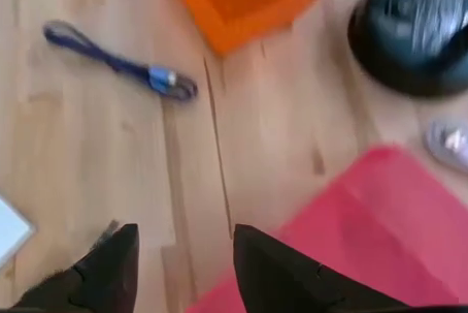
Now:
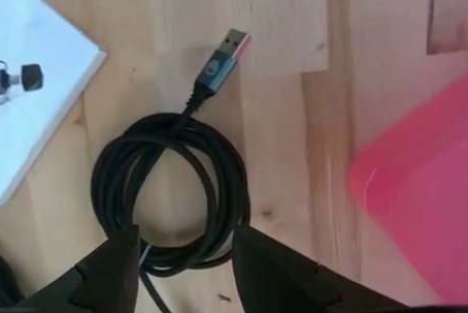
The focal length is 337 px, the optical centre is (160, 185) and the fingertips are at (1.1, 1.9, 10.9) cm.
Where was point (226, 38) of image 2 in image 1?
[110, 224]
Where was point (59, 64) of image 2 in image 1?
[1, 234]
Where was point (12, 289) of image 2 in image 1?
out of view
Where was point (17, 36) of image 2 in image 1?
out of view
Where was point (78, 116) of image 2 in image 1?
[9, 271]
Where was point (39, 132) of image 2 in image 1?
out of view
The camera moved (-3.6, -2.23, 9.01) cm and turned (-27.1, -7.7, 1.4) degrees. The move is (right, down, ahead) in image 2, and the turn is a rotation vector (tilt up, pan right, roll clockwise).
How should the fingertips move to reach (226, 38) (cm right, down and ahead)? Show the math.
Same point in image 1: (110, 224)
Lens distortion: small
With the camera's turn undone = (110, 224) rotated by (27.1, 7.7, -1.4) degrees = (154, 60)
Parallax in x = 154 - 226 = -72 px
Pixels from centre = 154 - 160 = -6 px
Depth = (focal length * move right - pixels from centre * move ahead) / parallax = (337 * (-3.6) - (-6) * 9.01) / (-72) = (-1213.2 - (-54.06)) / (-72) = -1159.14 / (-72) = 16.1 cm
Right of the camera = (x - centre x) * depth / focal length = (226 - 160) * 16.1 / 337 = 3.2 cm
Down from the camera = (y - centre y) * depth / focal length = (38 - 185) * 16.1 / 337 = -7.0 cm
From the fingertips = (right, down, depth) - fingertips = (3.2, -7.0, 16.1) - (1.1, 1.9, 10.9) = (2.1, -8.9, 5.2) cm
Between the fingers? no
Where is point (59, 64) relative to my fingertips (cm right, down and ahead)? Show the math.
Same point in image 1: (1, 234)
Lens distortion: small, but the parallax is too slight for a reliable depth
Depth: about 17.5 cm
Right of the camera = (x - centre x) * depth / focal length = (59 - 160) * 17.5 / 337 = -5.2 cm
Down from the camera = (y - centre y) * depth / focal length = (64 - 185) * 17.5 / 337 = -6.3 cm
From the fingertips = (right, down, depth) - fingertips = (-5.2, -6.3, 17.5) - (1.1, 1.9, 10.9) = (-6.3, -8.2, 6.6) cm
Between the fingers? no
